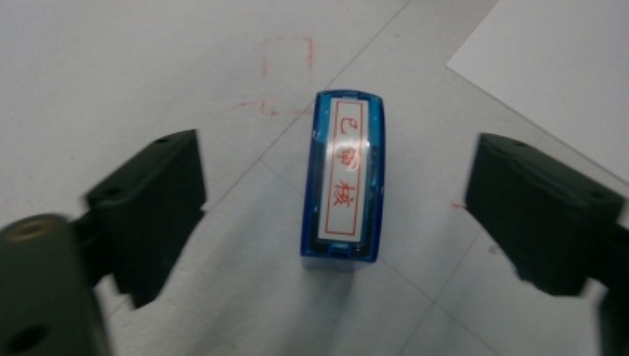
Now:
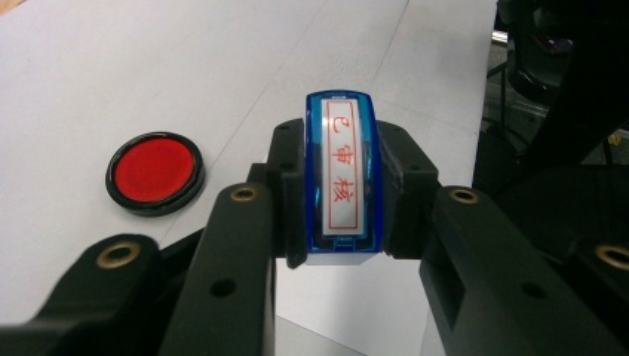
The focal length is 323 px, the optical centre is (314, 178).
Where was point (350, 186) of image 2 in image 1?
moved
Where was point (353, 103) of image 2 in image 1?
moved
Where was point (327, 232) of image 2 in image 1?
moved
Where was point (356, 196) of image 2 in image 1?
moved
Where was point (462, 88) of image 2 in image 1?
out of view
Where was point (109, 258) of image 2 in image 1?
on the gripper
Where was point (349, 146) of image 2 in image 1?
moved
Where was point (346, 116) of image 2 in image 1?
moved
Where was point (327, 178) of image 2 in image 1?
moved
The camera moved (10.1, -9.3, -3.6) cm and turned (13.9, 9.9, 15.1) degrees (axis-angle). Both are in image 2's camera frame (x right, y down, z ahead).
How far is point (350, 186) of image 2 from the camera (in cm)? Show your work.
Match in image 1: it moved, so can't triangulate
Depth by eye ≈ 9.8 cm
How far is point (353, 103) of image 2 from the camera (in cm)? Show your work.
Match in image 1: it moved, so can't triangulate
Depth by eye ≈ 10.7 cm
